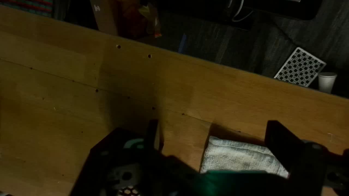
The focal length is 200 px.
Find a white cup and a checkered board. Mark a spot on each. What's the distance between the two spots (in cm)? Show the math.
White cup: at (327, 81), depth ≈ 112.1 cm
Checkered board: at (299, 67), depth ≈ 118.5 cm
Gap in the image plane ≈ 14.1 cm
Depth gap = 118.5 - 112.1 = 6.4 cm
Total distance = sqrt(gap in the image plane^2 + depth gap^2) = sqrt(14.1^2 + 6.4^2) = 15.5 cm
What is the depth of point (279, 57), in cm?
119.2
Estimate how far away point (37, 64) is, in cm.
54.4
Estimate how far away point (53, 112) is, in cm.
57.1
